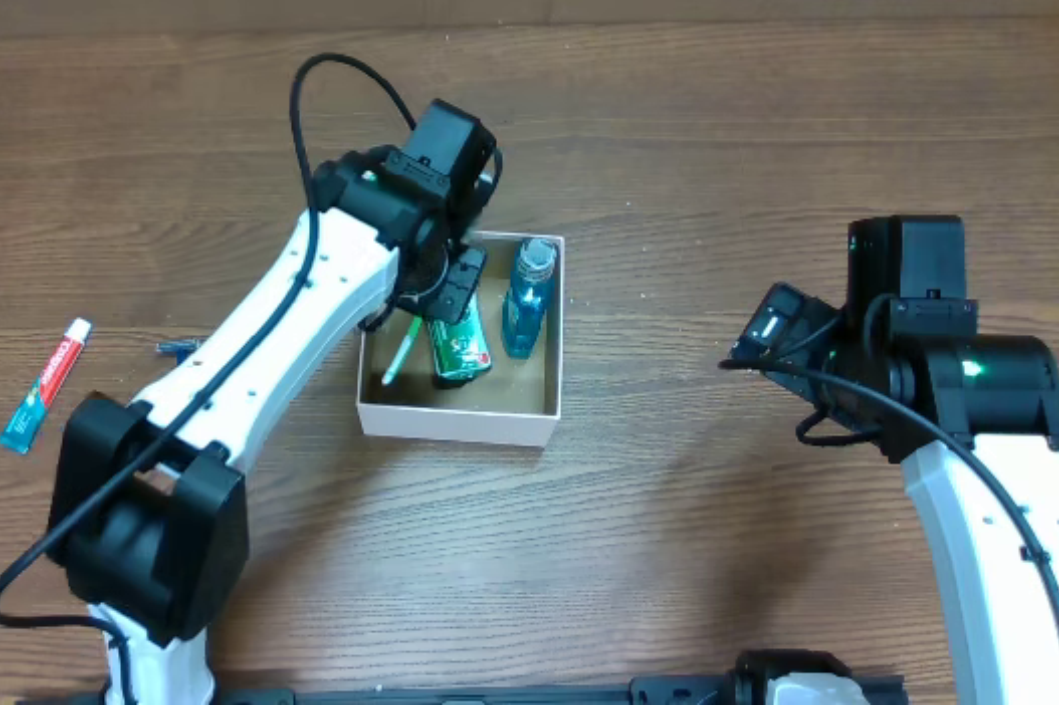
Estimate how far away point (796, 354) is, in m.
0.651
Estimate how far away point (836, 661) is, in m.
0.698
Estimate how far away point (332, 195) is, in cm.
55.5
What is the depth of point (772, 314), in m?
0.671
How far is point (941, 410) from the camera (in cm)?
45.8
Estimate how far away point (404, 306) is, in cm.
74.0
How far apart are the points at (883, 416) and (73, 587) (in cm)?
45.1
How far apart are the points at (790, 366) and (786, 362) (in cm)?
0.4
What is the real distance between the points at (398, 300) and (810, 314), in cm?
30.8
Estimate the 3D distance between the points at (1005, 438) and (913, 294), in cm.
10.3
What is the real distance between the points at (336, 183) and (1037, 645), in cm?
43.1
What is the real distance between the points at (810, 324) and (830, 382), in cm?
6.4
